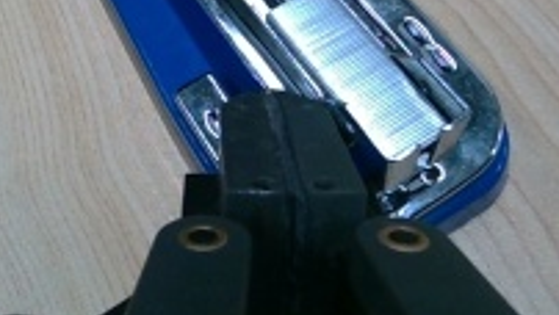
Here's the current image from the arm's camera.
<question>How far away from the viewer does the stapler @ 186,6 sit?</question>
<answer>~13.0 cm</answer>
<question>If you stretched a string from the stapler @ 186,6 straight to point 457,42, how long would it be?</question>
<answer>~6.3 cm</answer>
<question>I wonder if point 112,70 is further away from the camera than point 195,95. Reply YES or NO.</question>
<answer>YES</answer>
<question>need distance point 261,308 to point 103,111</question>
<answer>~7.5 cm</answer>
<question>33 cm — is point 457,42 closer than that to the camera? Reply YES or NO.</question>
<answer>YES</answer>
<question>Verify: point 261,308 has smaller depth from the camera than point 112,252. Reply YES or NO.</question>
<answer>YES</answer>
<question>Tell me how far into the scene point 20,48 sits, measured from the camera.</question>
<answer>~14.5 cm</answer>
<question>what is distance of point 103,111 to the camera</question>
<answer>~13.8 cm</answer>
